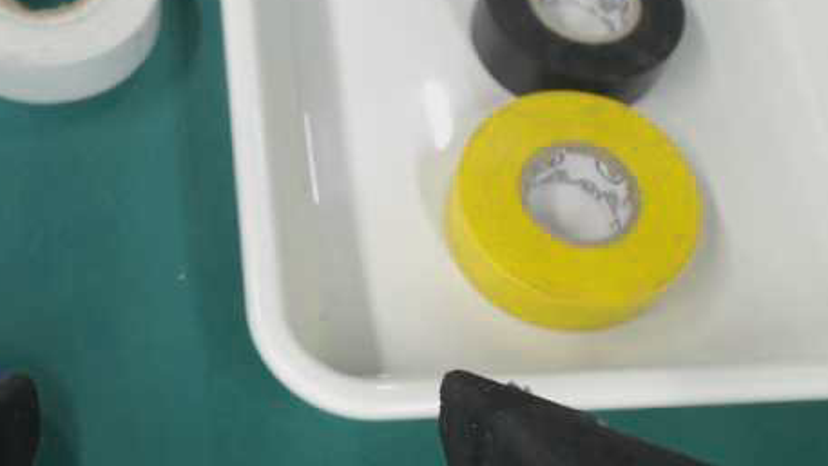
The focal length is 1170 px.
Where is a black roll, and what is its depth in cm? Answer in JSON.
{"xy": [577, 13], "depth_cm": 40.6}
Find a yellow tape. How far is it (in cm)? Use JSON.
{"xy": [553, 281], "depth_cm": 34.0}
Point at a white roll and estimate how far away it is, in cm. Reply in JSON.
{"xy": [69, 51], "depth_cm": 36.7}
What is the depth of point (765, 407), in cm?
35.0
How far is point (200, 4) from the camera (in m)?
0.401
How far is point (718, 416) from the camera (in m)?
0.348
